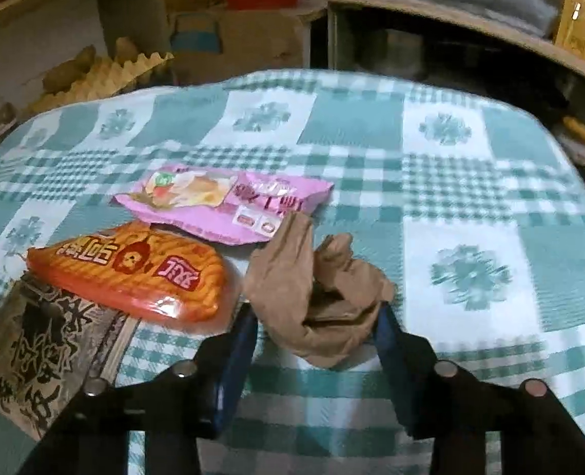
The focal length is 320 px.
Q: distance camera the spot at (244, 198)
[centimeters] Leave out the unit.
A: 17.4
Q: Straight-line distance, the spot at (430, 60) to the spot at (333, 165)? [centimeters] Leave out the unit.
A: 62.1
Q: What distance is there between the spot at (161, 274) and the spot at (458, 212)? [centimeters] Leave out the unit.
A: 17.2
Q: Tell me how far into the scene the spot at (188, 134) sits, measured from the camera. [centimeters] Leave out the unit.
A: 25.1
